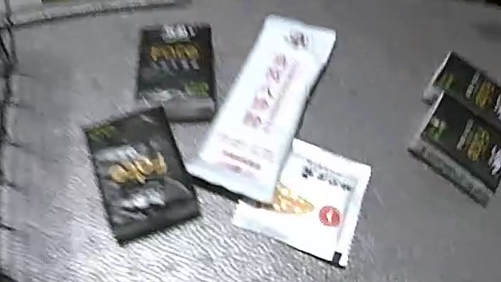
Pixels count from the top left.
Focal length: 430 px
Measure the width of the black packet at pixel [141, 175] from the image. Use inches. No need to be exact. 2 inches.
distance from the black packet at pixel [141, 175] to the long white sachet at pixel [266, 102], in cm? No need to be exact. 9 centimetres.
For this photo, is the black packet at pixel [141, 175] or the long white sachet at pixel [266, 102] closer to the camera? The black packet.
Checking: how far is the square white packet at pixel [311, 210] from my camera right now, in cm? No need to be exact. 23 centimetres.
